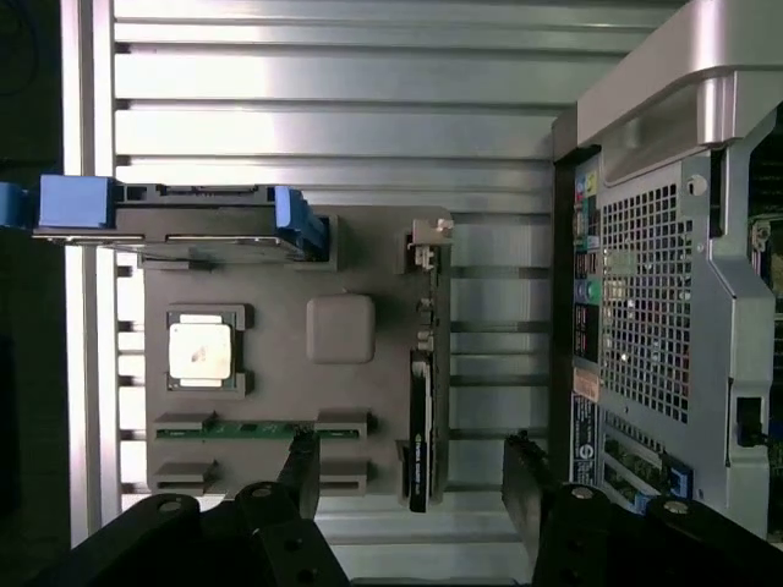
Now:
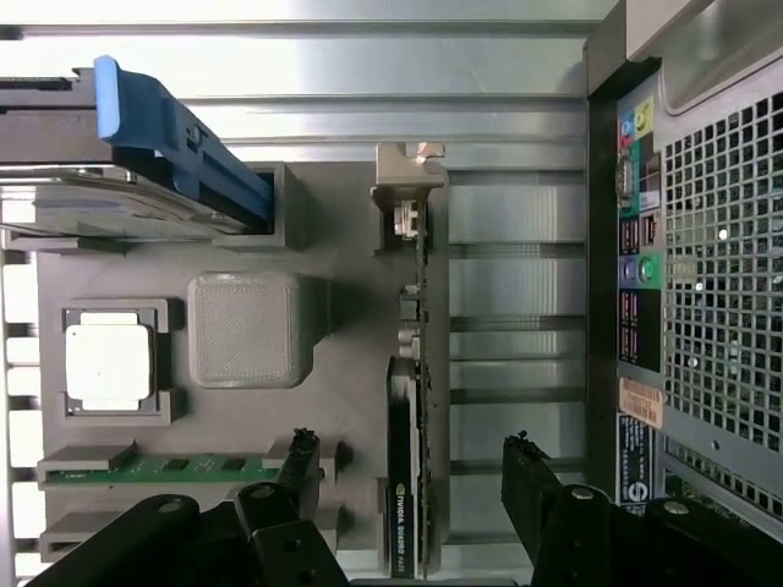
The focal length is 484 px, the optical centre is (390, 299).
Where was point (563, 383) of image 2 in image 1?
[533, 371]
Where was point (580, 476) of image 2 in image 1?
[545, 441]
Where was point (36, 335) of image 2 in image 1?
[141, 330]
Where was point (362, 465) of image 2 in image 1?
[385, 430]
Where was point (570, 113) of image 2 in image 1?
[542, 171]
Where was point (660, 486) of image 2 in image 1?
[601, 447]
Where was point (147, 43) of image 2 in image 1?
[228, 113]
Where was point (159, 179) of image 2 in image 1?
[292, 240]
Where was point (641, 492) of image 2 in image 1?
[589, 451]
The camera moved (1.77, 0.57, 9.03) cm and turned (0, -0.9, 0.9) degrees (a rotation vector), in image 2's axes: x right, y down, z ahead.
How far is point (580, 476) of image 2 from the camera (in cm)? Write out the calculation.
Same point in image 1: (545, 441)
Lens distortion: small
With the camera's turn undone = (545, 441) rotated by (0, 0.9, -0.9) degrees = (556, 439)
Disparity in y = 439 − 476 = -37 px
Pixels from centre = 439 − 299 = 140 px
Depth = (focal length × move down − pixels from centre × move ahead) / disparity = (484 × 0.57 − 140 × 9.03) / (-37) = (275.88 − 1264.2) / (-37) = -988.32 / (-37) = 26.7 cm
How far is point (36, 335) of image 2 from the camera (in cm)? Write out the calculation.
Same point in image 1: (141, 330)
Lens distortion: small
With the camera's turn undone = (141, 330) rotated by (0, 0.9, -0.9) degrees = (151, 334)
Disparity in x = 151 − 36 = 115 px
Pixels from centre = 151 − 390 = -239 px
Depth = (focal length × move right − pixels from centre × move ahead) / disparity = (484 × 1.77 − (-239) × 9.03) / 115 = (856.68 − (-2158.17)) / 115 = 3014.85 / 115 = 26.2 cm
